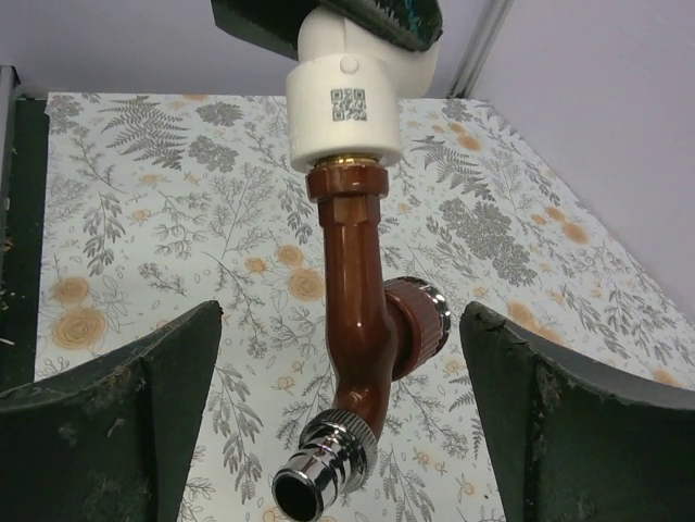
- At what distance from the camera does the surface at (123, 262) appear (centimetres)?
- I'd estimate 40.0 centimetres.
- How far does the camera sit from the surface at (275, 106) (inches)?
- 24.6 inches from the camera.
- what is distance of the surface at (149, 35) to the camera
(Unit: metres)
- Approximately 0.575 metres.
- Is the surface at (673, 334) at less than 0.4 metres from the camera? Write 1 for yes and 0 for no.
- 0
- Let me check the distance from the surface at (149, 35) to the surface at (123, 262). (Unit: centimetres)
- Approximately 36.1 centimetres.
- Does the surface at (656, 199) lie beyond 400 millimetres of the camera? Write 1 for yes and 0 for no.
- 1
